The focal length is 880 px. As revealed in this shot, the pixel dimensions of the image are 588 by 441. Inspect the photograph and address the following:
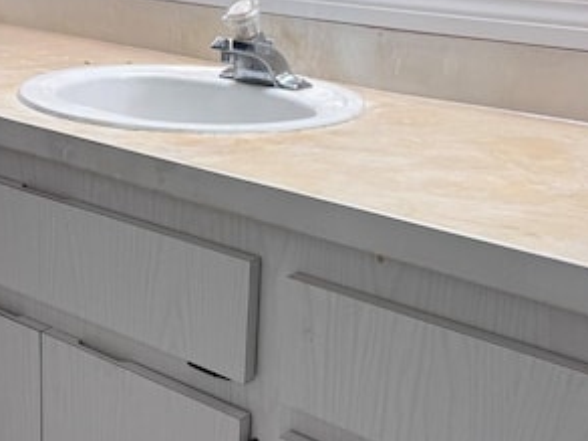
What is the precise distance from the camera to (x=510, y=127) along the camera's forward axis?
109cm

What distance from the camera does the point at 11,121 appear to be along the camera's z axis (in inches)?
38.5

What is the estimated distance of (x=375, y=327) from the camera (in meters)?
0.75

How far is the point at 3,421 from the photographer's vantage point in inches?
44.0

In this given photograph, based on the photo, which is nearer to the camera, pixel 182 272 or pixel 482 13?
pixel 182 272

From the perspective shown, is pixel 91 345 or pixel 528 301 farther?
pixel 91 345

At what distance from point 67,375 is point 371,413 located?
16.1 inches

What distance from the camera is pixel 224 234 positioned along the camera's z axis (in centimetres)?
84

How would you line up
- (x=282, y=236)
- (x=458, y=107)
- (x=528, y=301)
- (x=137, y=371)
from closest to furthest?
(x=528, y=301)
(x=282, y=236)
(x=137, y=371)
(x=458, y=107)

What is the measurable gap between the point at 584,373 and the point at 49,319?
2.08ft

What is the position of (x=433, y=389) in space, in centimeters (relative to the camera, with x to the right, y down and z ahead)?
(12, 14, 73)

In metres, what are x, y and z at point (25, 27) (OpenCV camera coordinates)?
(-0.54, -0.39, 1.75)

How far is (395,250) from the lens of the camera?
28.0 inches

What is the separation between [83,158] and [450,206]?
1.29 feet

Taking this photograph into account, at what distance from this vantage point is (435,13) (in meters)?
1.24

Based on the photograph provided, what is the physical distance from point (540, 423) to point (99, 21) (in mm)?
1230

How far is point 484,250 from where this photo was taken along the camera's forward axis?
2.18 ft

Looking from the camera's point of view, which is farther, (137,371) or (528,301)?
(137,371)

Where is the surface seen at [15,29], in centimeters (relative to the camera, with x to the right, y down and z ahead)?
(-55, -38, 172)

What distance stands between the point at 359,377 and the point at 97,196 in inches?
14.0

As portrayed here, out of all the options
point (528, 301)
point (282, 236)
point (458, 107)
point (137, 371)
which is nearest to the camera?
point (528, 301)

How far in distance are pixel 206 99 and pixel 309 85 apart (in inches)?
6.6

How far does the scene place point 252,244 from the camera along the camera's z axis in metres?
0.82
